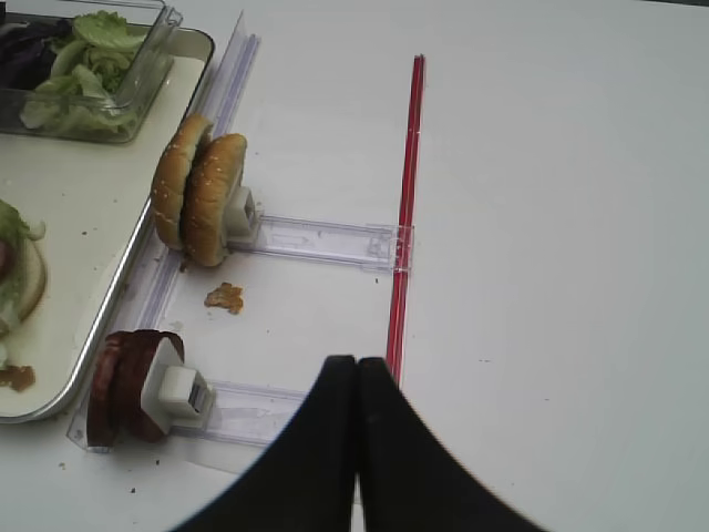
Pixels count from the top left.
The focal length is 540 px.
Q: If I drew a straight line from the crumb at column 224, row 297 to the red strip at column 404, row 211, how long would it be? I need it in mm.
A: 122 millimeters
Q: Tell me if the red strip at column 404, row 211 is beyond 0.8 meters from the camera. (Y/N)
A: N
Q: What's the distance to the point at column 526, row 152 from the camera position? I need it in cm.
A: 37.4 centimeters
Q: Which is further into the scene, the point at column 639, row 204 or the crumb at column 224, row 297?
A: the point at column 639, row 204
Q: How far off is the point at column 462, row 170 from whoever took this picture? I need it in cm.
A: 36.2 centimeters
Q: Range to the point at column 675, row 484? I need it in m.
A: 0.254 meters
